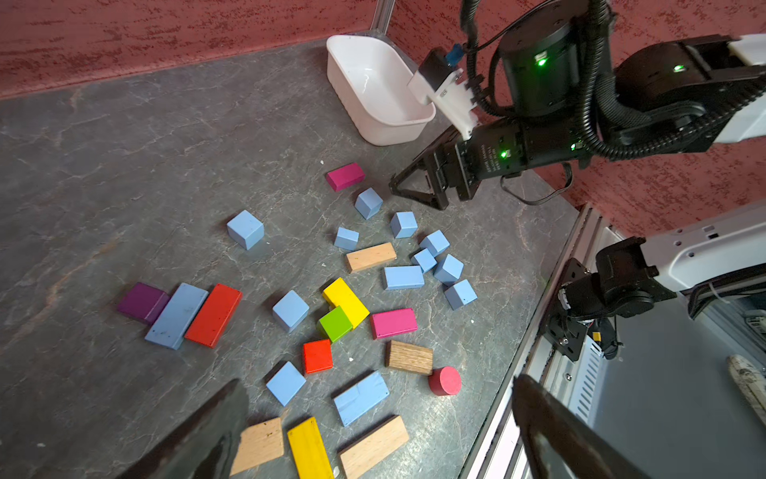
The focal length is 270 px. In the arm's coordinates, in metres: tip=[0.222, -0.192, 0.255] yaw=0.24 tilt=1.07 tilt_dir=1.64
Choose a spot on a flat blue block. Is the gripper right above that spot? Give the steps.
Flat blue block: pixel (360, 398)
Going straight down, the gripper lands at: (311, 411)
Gap right in the picture ≈ 0.051 m
Gap up in the picture ≈ 0.012 m
Picture right, in the arm's axes = (cos(yaw), sin(yaw)) = (cos(0.24), sin(0.24)) = (0.971, 0.238)
Picture up, in the arm's axes = (-sin(yaw), cos(yaw)) = (-0.238, 0.971)
Move = gap right · picture right + gap up · picture up = 0.051 · (0.971, 0.238) + 0.012 · (-0.238, 0.971) = (0.047, 0.024) m
Goal = tip + move = (0.222, -0.192) + (0.047, 0.024) = (0.269, -0.168) m
Distance to move = √(0.047² + 0.024²) = 0.053 m
Lined up (within 0.02 m)? 0.053 ≥ 0.02, so no
